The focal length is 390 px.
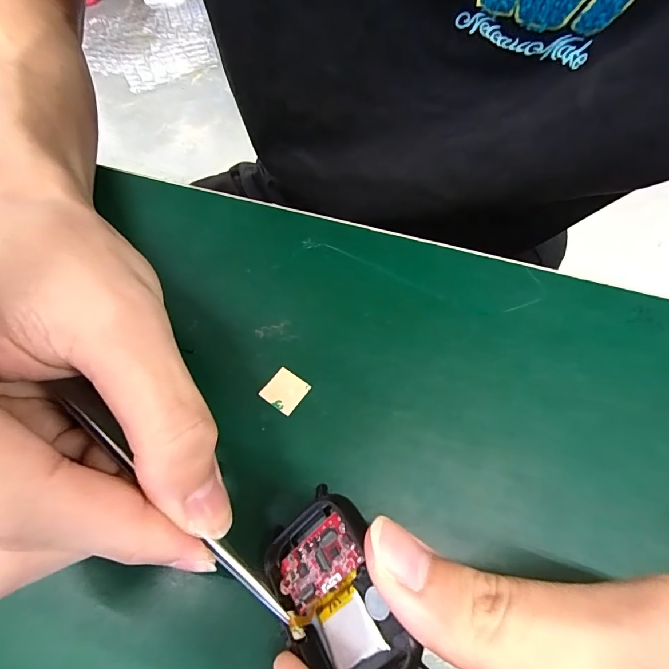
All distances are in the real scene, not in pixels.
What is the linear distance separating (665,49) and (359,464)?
0.205 meters

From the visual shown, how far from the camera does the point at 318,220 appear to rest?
8.19 inches

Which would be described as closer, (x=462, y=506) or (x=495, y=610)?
(x=495, y=610)

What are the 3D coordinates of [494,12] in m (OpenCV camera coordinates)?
(0.074, -0.150, 0.179)

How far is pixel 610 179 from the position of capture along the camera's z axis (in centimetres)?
20.8

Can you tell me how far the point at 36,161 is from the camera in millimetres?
148

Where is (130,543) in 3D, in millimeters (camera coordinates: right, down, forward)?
(-50, 51, 96)

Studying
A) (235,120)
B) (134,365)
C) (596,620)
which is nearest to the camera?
(596,620)

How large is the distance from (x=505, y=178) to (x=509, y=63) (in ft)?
0.192

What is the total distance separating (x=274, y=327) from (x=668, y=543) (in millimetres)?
159

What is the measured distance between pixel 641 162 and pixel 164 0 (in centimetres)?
249.2

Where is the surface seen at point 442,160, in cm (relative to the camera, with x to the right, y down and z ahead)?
(7.0, -11.4, 25.3)

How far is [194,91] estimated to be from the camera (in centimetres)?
156.0

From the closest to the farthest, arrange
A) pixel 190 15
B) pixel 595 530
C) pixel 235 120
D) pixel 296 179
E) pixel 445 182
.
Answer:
pixel 595 530
pixel 445 182
pixel 296 179
pixel 235 120
pixel 190 15

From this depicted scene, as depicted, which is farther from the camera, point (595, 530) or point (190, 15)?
point (190, 15)

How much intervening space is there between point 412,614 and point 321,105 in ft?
0.973

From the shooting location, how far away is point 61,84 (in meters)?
0.216

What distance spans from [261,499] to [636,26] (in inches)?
9.51

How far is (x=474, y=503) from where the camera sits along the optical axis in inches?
5.42

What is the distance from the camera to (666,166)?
7.71 inches

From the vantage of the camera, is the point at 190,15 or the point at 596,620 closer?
the point at 596,620

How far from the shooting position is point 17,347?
99 mm

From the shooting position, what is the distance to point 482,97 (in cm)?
22.1
